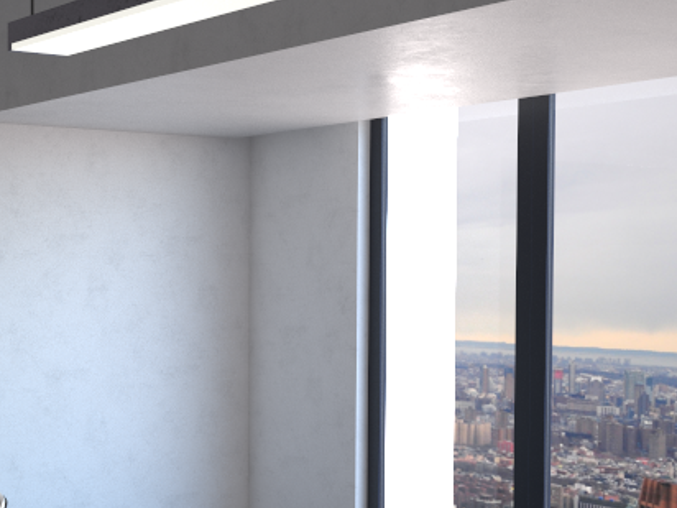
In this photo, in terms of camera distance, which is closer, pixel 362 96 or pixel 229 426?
pixel 362 96

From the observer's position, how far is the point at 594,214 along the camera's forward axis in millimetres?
6709

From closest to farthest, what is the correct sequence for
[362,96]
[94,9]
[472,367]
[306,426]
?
[94,9] → [362,96] → [472,367] → [306,426]

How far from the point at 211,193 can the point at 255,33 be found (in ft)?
10.1

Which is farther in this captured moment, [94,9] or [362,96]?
[362,96]

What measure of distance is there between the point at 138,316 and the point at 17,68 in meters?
1.77

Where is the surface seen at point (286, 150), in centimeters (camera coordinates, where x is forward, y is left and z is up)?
(829, 30, 58)

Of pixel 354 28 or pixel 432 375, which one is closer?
pixel 354 28

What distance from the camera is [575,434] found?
22.2 ft

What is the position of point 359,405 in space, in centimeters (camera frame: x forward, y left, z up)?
(781, -11, -81)

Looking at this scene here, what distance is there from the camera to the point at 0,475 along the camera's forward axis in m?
7.51

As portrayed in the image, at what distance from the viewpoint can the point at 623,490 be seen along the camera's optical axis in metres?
6.54

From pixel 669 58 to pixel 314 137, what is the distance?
283 centimetres

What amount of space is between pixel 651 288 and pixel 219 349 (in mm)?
2839

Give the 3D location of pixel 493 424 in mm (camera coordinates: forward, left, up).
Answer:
(7152, -743, -829)

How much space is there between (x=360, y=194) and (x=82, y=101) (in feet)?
5.84

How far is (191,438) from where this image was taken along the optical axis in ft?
27.2

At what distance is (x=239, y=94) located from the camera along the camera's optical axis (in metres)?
6.49

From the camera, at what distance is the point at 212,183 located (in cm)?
840

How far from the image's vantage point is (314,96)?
6.59m

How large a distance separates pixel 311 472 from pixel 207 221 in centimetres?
155

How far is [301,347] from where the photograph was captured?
816cm

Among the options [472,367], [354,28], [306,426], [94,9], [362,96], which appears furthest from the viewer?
[306,426]
